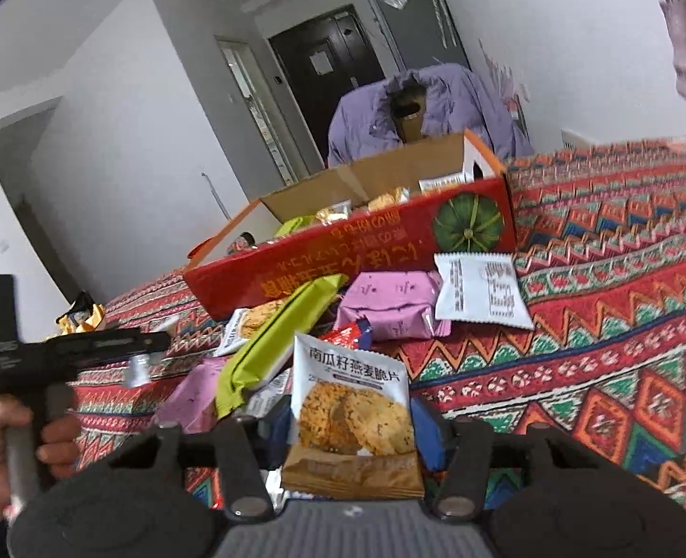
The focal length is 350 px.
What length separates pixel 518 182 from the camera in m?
0.393

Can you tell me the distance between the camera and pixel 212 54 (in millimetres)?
2619

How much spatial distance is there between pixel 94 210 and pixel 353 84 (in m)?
3.393

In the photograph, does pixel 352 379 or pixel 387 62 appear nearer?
pixel 352 379

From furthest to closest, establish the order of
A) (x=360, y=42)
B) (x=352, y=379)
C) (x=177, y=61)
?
(x=360, y=42) → (x=177, y=61) → (x=352, y=379)

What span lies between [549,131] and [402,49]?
64.54 inches

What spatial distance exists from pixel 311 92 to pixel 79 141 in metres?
2.904

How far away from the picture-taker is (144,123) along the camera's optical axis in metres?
2.435

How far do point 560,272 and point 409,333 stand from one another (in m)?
0.125

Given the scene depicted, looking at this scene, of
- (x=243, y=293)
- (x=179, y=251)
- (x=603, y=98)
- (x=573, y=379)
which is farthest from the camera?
(x=179, y=251)

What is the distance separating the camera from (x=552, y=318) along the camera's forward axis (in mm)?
196

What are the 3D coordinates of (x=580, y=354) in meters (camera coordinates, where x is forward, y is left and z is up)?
(0.164, -0.135, -0.039)

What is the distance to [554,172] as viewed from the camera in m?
0.384

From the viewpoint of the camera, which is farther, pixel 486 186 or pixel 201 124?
pixel 201 124

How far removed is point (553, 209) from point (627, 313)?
0.167m

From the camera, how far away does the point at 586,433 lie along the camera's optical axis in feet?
0.411

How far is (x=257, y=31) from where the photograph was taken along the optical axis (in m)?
3.696

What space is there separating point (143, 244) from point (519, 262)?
3.563 meters

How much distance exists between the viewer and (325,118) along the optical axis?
4.382 m

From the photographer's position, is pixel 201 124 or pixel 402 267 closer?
pixel 402 267

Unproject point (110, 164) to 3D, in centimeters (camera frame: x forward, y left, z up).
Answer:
(266.0, 216.4, 113.8)

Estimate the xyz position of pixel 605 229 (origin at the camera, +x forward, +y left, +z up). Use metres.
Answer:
(0.246, -0.229, 0.052)

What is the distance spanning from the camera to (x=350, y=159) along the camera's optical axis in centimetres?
115.2
